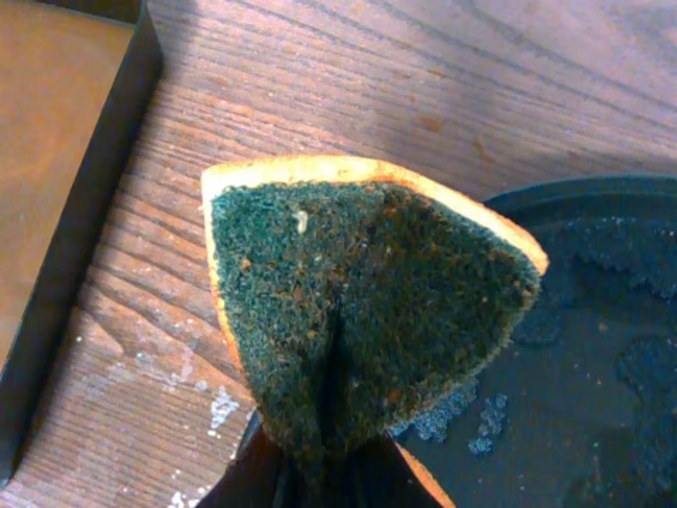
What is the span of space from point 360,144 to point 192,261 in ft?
0.342

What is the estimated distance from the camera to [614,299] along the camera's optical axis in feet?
0.715

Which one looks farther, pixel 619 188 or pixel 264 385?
pixel 619 188

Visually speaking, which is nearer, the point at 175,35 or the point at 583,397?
the point at 583,397

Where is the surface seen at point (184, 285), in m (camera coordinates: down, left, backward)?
(0.016, 0.077, -0.226)

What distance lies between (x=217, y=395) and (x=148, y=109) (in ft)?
0.505

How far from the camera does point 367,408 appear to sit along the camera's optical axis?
75mm

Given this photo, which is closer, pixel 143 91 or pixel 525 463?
pixel 525 463

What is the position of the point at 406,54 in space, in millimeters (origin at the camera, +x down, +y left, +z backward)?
(-107, -36, -246)

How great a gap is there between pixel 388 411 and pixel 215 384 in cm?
16.4

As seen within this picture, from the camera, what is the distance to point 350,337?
0.254 feet

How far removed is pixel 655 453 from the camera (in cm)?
20.7

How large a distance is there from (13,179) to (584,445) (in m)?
0.308

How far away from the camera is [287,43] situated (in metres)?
0.248

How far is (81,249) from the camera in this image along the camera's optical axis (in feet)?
0.707

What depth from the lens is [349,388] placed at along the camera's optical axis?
3.01 inches

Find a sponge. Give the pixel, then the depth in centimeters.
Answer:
(366, 304), 7.6 centimeters

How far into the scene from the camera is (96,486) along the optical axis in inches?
8.28
